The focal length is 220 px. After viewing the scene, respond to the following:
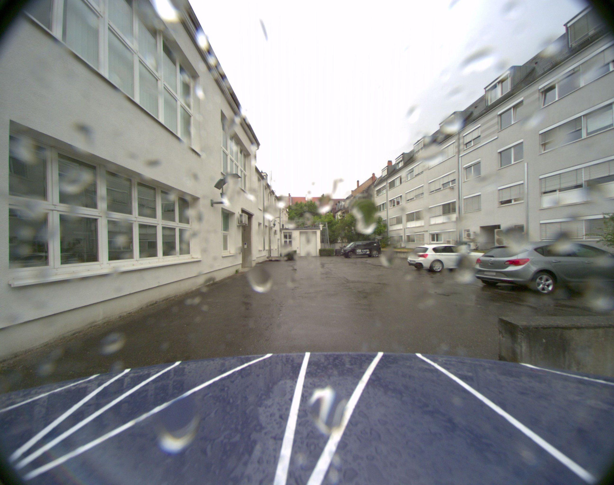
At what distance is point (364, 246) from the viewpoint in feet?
82.2

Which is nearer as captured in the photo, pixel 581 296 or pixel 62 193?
pixel 62 193

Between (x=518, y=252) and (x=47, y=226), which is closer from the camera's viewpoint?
(x=47, y=226)

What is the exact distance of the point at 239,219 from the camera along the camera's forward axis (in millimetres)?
11036

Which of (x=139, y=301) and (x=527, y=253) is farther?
(x=527, y=253)

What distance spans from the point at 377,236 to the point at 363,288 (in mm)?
35750

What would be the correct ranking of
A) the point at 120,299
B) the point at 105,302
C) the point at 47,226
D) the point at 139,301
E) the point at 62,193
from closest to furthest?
the point at 47,226
the point at 105,302
the point at 120,299
the point at 139,301
the point at 62,193

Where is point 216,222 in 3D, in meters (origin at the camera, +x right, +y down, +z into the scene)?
(-3.75, -0.91, 8.84)

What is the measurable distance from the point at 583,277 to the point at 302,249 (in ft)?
89.0

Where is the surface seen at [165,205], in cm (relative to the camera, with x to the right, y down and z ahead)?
(-471, -128, 710)

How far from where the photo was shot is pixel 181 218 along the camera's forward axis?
750 cm

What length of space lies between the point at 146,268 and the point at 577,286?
1160 centimetres

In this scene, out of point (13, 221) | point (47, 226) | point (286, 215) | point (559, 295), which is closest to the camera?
point (13, 221)

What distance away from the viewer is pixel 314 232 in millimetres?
31586

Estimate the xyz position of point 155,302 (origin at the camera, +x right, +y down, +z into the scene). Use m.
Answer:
(-3.82, 1.45, 5.40)

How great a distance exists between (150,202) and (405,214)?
3168cm

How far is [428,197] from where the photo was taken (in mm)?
26402

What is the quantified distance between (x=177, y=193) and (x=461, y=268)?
42.7 feet

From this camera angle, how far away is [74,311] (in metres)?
3.54

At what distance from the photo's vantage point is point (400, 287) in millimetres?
8315

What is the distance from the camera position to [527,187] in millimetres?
15399

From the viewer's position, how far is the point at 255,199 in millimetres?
15001

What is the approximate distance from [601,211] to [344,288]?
15602 millimetres
